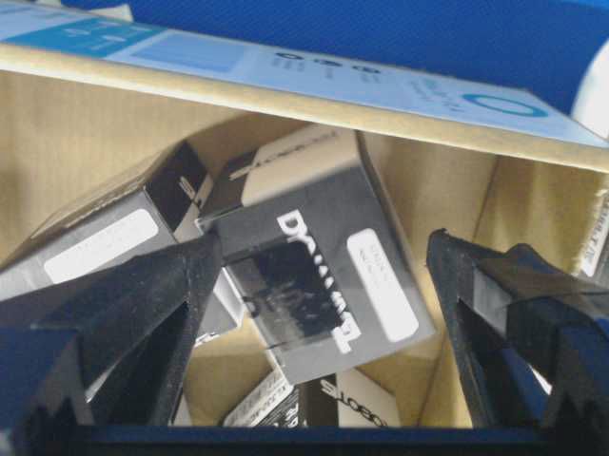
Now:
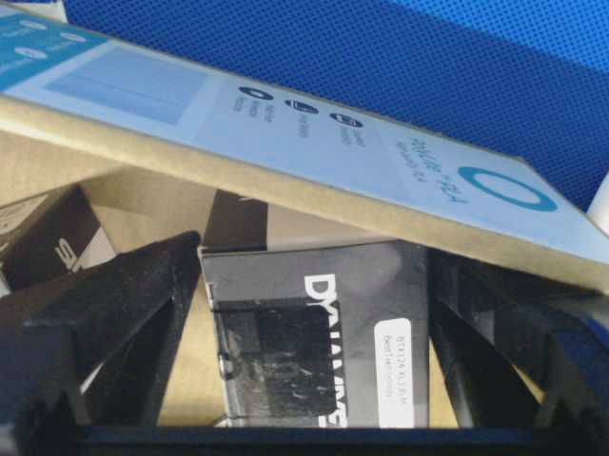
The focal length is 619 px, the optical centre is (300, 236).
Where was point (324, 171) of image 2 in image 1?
[346, 96]
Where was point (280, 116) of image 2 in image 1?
[309, 68]
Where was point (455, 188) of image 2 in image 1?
[457, 104]
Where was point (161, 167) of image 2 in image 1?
[221, 101]
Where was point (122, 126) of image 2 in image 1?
[189, 75]
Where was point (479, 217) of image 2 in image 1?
[475, 119]
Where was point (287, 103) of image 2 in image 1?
[316, 61]
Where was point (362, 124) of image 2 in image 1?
[379, 72]
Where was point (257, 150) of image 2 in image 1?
[293, 86]
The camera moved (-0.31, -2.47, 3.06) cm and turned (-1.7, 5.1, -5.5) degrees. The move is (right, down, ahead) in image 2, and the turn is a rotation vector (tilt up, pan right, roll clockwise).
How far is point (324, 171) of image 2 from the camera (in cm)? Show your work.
In image 1: (346, 96)
Lens distortion: small
Corrected for the turn = (346, 96) rotated by (1.7, -5.1, 5.5) degrees = (305, 80)
Parallax in y = 80 - 171 = -91 px
Pixels from centre = 80 - 236 = -156 px
Depth = (focal length * move down - pixels from centre * move ahead) / parallax = (619 * (-2.47) - (-156) * 3.06) / (-91) = (-1528.93 - (-477.36)) / (-91) = -1051.57 / (-91) = 11.6 cm
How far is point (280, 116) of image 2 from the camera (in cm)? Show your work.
In image 1: (309, 68)
Lens distortion: small
Corrected for the turn = (309, 68) rotated by (1.7, -5.1, 5.5) degrees = (271, 47)
Parallax in y = 47 - 116 = -69 px
Pixels from centre = 47 - 236 = -189 px
Depth = (focal length * move down - pixels from centre * move ahead) / parallax = (619 * (-2.47) - (-189) * 3.06) / (-69) = (-1528.93 - (-578.34)) / (-69) = -950.59 / (-69) = 13.8 cm
